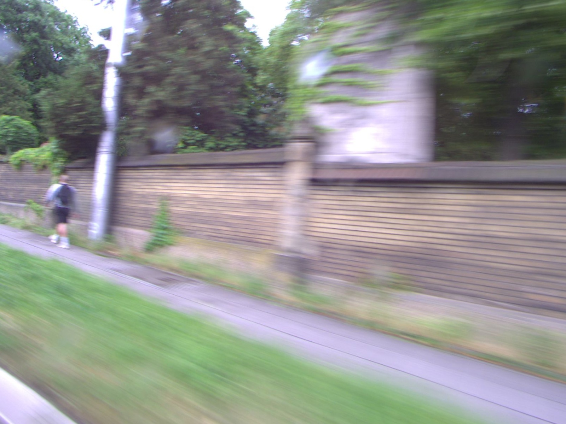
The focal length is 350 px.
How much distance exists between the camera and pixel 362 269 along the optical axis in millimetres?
5598

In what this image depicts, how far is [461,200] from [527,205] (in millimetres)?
736

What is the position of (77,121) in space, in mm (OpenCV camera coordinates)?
(-5101, -2157, 8487)

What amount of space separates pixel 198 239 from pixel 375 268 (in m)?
3.92

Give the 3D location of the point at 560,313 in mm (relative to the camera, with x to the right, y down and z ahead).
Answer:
(3306, 1173, 4310)

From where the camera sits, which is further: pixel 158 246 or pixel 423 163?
pixel 158 246

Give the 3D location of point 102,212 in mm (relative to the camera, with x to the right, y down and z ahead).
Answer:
(-4719, 8, 8906)

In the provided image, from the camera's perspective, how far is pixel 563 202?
4385 mm

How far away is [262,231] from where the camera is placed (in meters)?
6.66

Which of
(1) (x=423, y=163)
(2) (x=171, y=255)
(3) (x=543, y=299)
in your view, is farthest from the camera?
(2) (x=171, y=255)

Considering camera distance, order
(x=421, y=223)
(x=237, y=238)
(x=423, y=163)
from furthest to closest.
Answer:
1. (x=237, y=238)
2. (x=423, y=163)
3. (x=421, y=223)

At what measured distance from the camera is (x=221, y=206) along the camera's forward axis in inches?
284

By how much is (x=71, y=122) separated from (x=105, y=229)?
2743 mm

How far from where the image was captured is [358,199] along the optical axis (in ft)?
18.8

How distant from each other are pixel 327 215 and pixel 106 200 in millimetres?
6168

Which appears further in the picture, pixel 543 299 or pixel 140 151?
pixel 140 151

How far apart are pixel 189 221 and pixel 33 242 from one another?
4390 millimetres

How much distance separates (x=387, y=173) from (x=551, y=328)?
275 cm

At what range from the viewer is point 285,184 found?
21.1 feet

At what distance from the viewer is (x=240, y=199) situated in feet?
22.9

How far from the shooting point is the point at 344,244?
18.8ft

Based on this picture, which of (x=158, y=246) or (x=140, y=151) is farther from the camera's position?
(x=140, y=151)

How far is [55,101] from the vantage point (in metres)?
8.43
